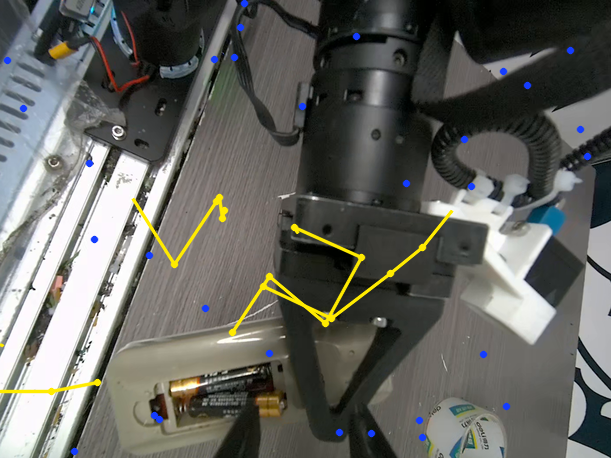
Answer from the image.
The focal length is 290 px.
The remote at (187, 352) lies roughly 6.4 cm from the fingertips.
